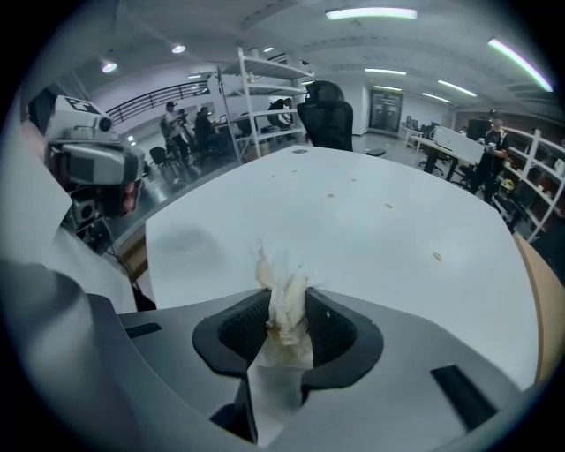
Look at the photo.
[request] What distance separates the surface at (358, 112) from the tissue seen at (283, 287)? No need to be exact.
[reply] 267 inches
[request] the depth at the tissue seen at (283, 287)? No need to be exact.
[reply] 4 inches
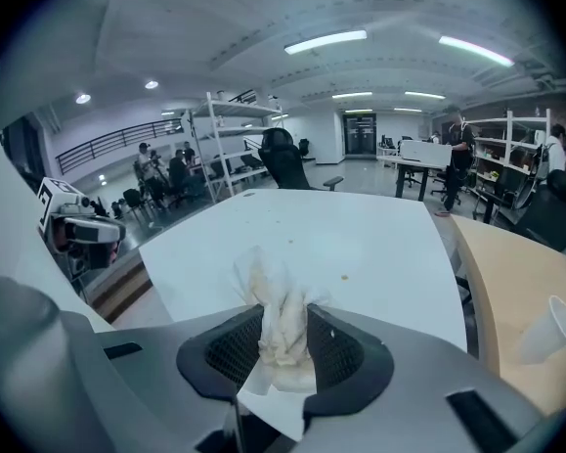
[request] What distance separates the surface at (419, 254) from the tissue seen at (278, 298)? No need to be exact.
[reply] 10 inches
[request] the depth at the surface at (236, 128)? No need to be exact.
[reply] 83 inches
